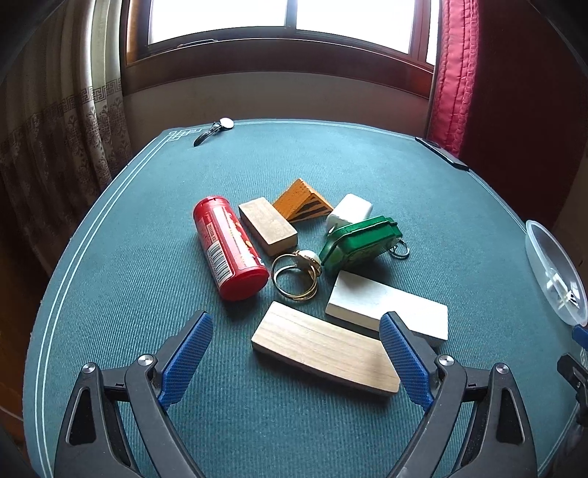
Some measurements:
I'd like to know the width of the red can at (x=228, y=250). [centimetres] Roughly 3.3cm.
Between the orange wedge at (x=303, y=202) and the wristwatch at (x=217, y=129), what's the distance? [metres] That's roughly 0.296m.
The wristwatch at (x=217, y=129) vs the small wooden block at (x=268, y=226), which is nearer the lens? It's the small wooden block.
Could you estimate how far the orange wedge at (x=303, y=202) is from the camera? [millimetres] Its depth is about 194mm.
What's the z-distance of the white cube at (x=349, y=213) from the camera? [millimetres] 185mm, roughly.
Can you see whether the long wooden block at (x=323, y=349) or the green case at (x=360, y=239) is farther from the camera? It's the green case.
